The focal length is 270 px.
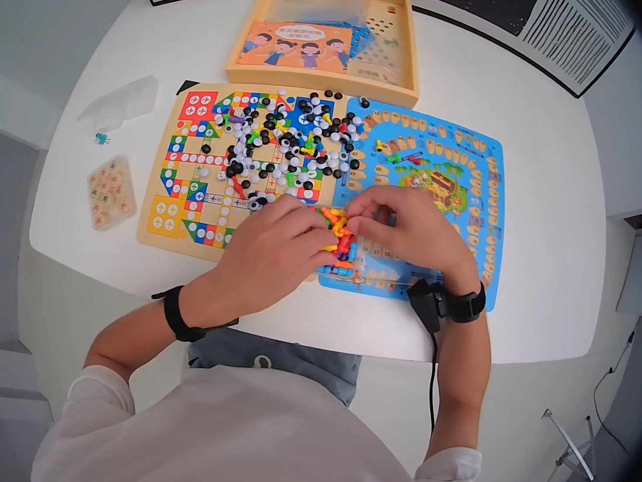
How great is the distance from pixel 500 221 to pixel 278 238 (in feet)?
1.19

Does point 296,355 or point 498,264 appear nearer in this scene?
point 498,264

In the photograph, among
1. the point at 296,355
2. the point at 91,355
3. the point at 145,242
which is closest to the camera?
the point at 91,355

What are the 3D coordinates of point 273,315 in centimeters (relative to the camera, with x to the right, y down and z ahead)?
(-6.2, 9.9, 34.6)

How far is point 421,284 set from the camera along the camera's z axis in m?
0.31

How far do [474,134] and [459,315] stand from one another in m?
0.30

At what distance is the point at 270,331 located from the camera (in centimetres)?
34.3

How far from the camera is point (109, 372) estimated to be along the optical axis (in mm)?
206

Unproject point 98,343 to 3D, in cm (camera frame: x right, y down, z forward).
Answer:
(-27.8, 13.6, 23.7)

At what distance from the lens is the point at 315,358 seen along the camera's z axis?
0.49 metres

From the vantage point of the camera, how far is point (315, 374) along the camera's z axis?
45.1 centimetres

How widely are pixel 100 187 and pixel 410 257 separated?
0.48m

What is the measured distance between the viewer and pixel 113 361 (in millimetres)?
239

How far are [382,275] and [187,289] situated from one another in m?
0.25

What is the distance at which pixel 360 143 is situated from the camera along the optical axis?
1.208 ft

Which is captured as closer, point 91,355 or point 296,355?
point 91,355

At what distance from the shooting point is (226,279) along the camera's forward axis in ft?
0.82

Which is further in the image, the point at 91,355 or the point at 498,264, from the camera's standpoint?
the point at 498,264

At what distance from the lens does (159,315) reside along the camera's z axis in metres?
0.27

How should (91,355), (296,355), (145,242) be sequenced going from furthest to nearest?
1. (296,355)
2. (145,242)
3. (91,355)

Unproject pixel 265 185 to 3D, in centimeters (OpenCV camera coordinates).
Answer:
(-7.5, -7.7, 36.0)

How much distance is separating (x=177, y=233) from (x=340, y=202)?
0.783 feet

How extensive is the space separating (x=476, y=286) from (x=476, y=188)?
7.29 inches
